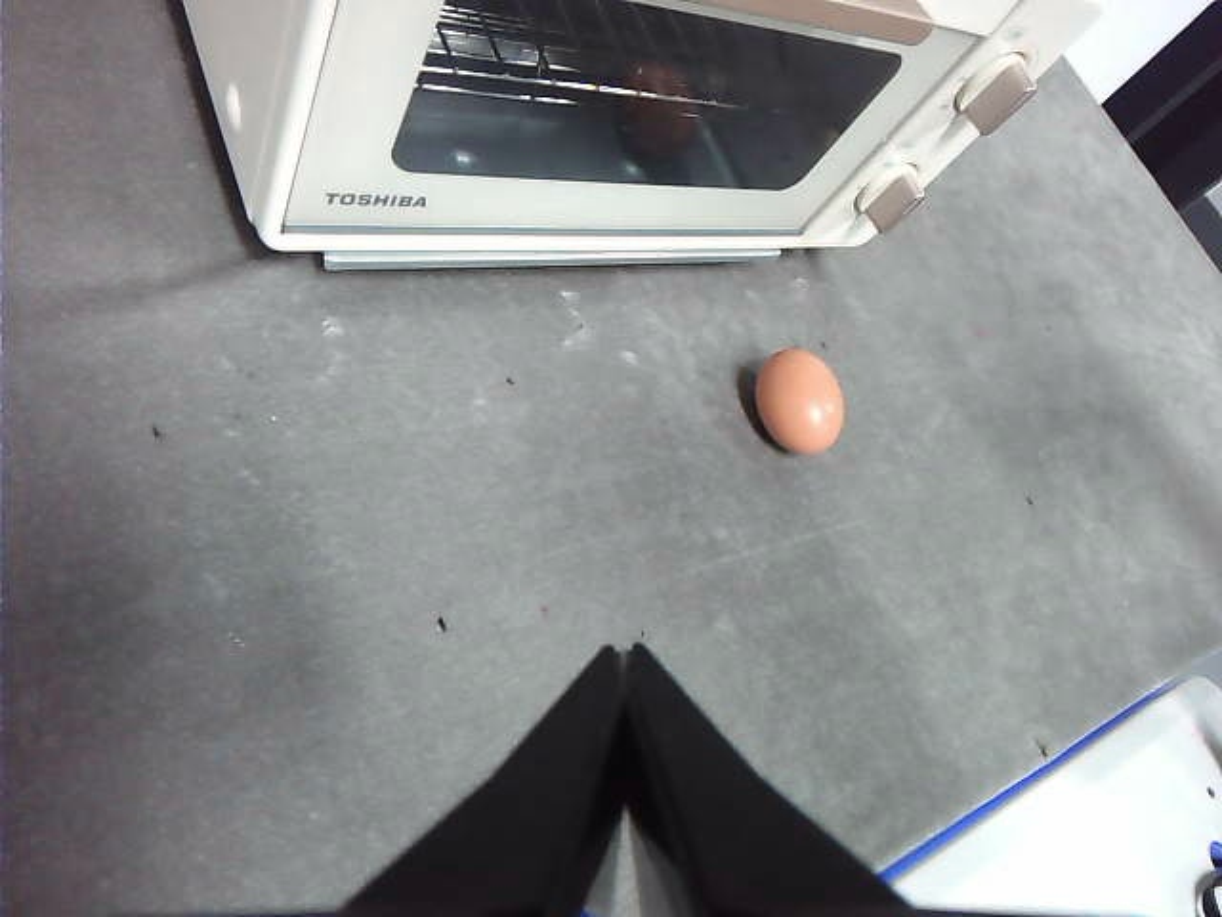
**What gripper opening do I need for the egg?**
1.8 inches

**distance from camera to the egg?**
17.8 inches

